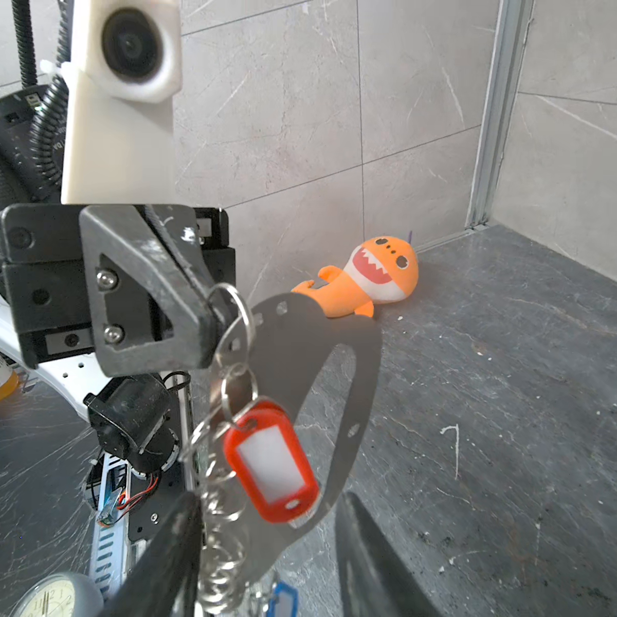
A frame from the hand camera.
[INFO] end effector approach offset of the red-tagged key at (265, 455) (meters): 0.007
